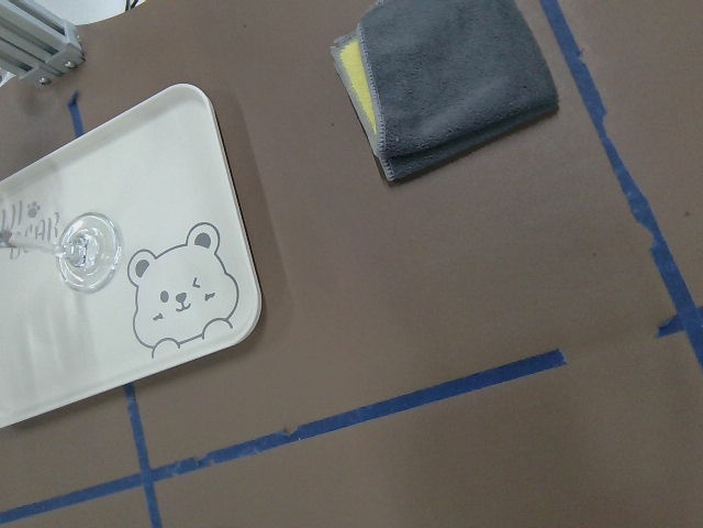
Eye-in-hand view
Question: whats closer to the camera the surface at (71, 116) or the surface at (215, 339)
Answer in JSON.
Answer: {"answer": "surface at (215, 339)"}

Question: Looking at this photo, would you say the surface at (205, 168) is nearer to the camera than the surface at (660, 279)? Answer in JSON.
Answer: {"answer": false}

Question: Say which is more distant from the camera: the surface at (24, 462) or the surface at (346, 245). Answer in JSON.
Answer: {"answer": "surface at (24, 462)"}

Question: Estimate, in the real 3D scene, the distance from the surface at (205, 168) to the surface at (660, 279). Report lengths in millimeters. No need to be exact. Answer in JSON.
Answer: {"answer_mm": 334}

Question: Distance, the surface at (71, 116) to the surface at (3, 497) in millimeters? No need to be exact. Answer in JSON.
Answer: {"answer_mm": 350}

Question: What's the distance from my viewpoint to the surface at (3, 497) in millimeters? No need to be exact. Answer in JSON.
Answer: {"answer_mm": 447}

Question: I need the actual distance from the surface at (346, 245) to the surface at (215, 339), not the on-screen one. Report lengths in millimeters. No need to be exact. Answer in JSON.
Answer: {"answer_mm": 125}

